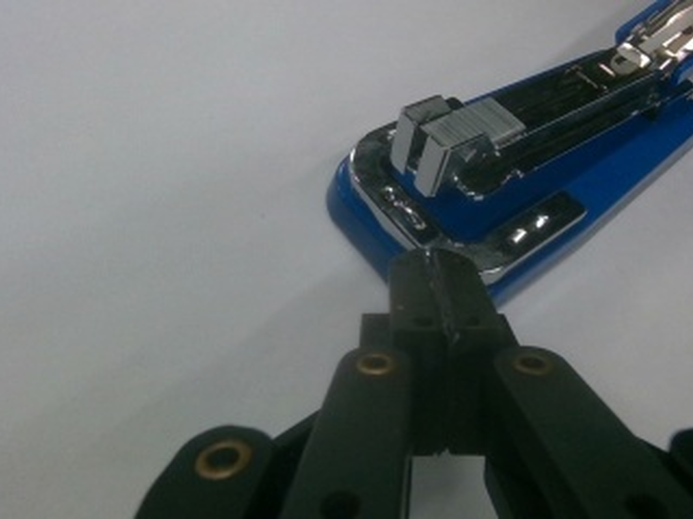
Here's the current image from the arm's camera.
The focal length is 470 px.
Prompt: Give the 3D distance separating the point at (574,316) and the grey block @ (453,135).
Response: 5.9 cm

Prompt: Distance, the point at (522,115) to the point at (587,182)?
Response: 3.4 cm

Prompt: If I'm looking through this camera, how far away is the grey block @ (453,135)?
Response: 9.8 cm

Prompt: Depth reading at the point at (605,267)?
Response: 12.8 cm

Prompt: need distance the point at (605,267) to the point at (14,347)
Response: 14.8 cm

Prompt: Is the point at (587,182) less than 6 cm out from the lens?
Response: No

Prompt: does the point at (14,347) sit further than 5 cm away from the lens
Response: Yes

